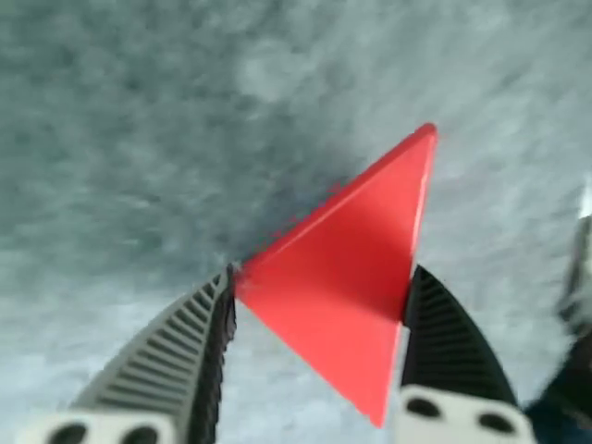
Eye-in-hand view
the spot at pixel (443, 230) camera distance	15.0cm
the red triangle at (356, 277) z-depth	11.7cm
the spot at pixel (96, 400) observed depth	7.8cm
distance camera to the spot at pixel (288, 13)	10.8cm
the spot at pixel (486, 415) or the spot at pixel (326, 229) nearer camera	The spot at pixel (486, 415)
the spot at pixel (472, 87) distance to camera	13.3cm
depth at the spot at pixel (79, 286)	11.5cm
